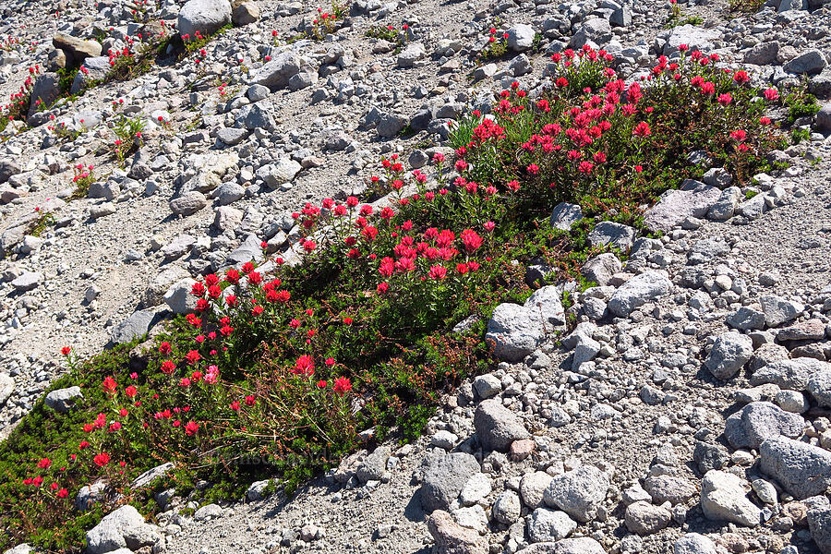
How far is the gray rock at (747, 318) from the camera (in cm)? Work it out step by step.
Endpoints: (725, 321), (764, 316)
Real size ≈ 30.3 cm
Size in the image = √((764 − 725)² + (321 − 316)²) = 39 px
Focal length ≈ 540 px
Distance = focal length × real size ÷ size in the image = 540 × 30.3 ÷ 39 = 419.5 cm
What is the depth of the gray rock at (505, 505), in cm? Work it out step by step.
Endpoints: (507, 490), (507, 526)
Real size ≈ 23.2 cm
Size in the image = 526 − 490 = 36 px
Distance = focal length × real size ÷ size in the image = 540 × 23.2 ÷ 36 = 348.0 cm
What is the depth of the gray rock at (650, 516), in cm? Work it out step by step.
Endpoints: (624, 517), (671, 517)
Real size ≈ 26.9 cm
Size in the image = 671 − 624 = 47 px
Distance = focal length × real size ÷ size in the image = 540 × 26.9 ÷ 47 = 309.1 cm
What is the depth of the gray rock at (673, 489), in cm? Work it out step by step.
Endpoints: (644, 488), (696, 490)
Real size ≈ 31.1 cm
Size in the image = √((696 − 644)² + (490 − 488)²) = 52 px
Distance = focal length × real size ÷ size in the image = 540 × 31.1 ÷ 52 = 323.0 cm
